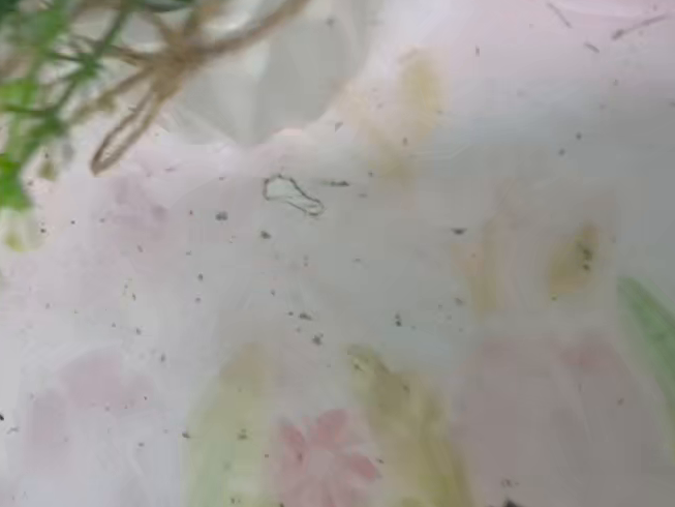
Input: How far is the point at (315, 236) from where the picture was taken (centimeters)?
Output: 20.9
Input: What's the camera depth reading for the point at (462, 112) (centimeters)?
Output: 21.1
Input: Is the point at (451, 24) more than 40 cm from where the picture was taken?
Output: No
Input: distance from camera to the point at (445, 53) (centimeters)?
Output: 21.2
